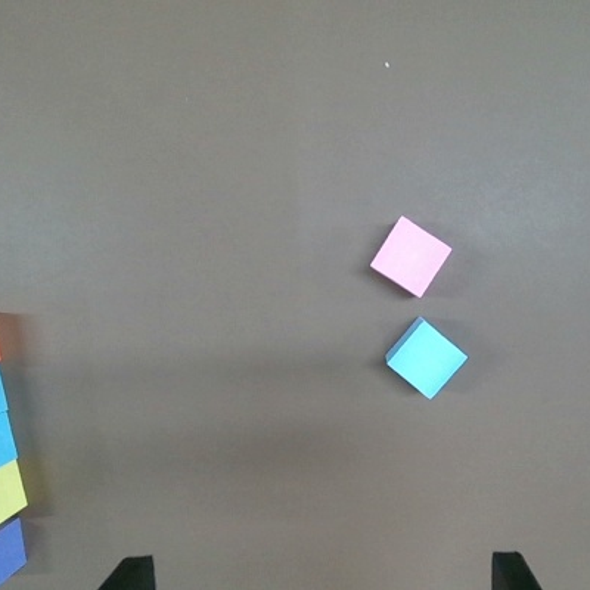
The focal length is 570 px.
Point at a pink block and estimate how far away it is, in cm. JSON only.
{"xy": [409, 258], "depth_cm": 58.3}
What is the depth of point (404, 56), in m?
0.603
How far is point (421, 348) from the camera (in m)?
0.589
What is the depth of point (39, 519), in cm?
69.9
